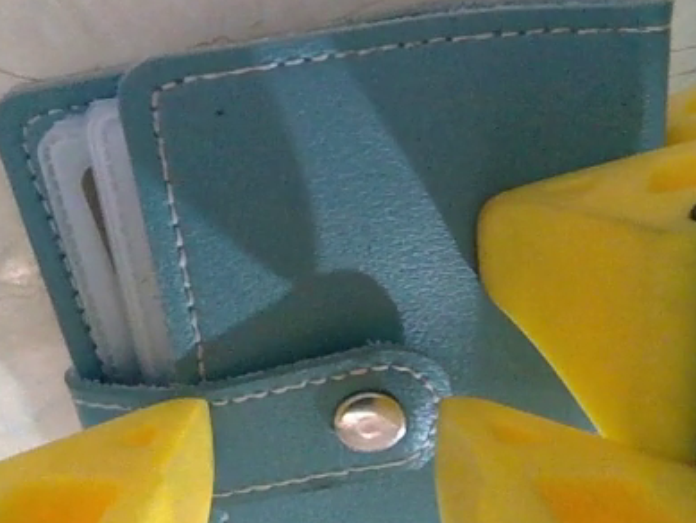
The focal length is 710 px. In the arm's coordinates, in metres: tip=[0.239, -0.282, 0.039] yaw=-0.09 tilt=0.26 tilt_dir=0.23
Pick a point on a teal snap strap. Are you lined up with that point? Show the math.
Teal snap strap: at (292, 385)
Where the gripper would land: (321, 430)
Error right in the picture ≈ -0.004 m
Error up in the picture ≈ 0.007 m
Picture right, in the arm's axes = (cos(yaw), sin(yaw)) = (cos(-0.09), sin(-0.09)) = (0.996, -0.090)
Picture up, in the arm's axes = (-sin(yaw), cos(yaw)) = (0.090, 0.996)
Move = error right · picture right + error up · picture up = -0.004 · (0.996, -0.090) + 0.007 · (0.090, 0.996) = (-0.003, 0.007) m
New position = tip + move = (0.239, -0.282) + (-0.003, 0.007) = (0.236, -0.275) m
Length of the move = √((-0.003)² + 0.007²) = 0.008 m
Lined up (within 0.02 m)? 0.008 < 0.02, so yes
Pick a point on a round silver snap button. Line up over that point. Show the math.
Round silver snap button: at (371, 420)
Where the gripper would land: (321, 430)
Error right in the picture ≈ 0.006 m
Error up in the picture ≈ 0.003 m
Picture right, in the arm's axes = (cos(yaw), sin(yaw)) = (cos(-0.09), sin(-0.09)) = (0.996, -0.090)
Picture up, in the arm's axes = (-sin(yaw), cos(yaw)) = (0.090, 0.996)
Move = error right · picture right + error up · picture up = 0.006 · (0.996, -0.090) + 0.003 · (0.090, 0.996) = (0.006, 0.002) m
New position = tip + move = (0.239, -0.282) + (0.006, 0.002) = (0.245, -0.280) m
Length of the move = √(0.006² + 0.002²) = 0.006 m
Lined up before the move (within 0.02 m)? 0.006 < 0.02, so yes
